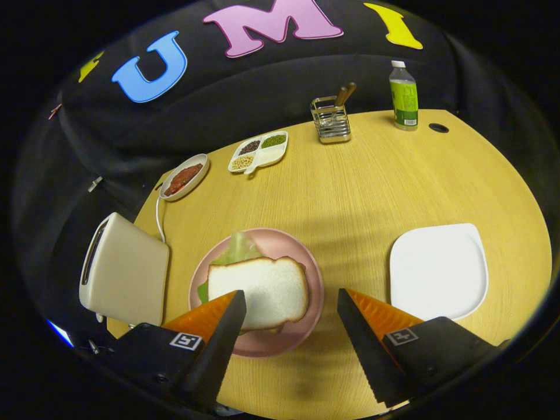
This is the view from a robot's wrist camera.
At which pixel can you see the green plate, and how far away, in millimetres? can't see any green plate
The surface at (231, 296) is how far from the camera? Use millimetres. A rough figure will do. 134 mm
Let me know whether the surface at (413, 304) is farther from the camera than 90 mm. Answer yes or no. yes
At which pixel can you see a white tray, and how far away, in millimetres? (439, 270), 155 mm
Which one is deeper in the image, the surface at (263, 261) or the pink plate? the surface at (263, 261)
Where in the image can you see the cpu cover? can't see any cpu cover
